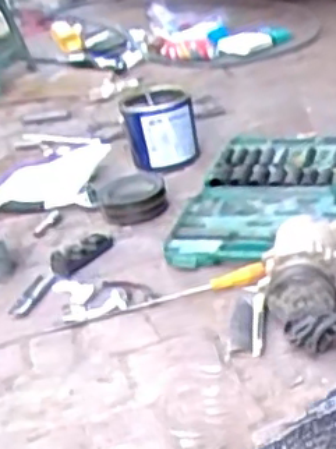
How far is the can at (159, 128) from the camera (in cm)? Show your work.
Opposite edges: (150, 87), (173, 169)
Real size ≈ 18.3 cm
Size in pixels = √((173 − 150)² + (169 − 87)²) = 85 px
Focal length ≈ 780 px
Distance from the camera = focal length × real size ÷ size in pixels = 780 × 18.3 ÷ 85 = 167.9 cm
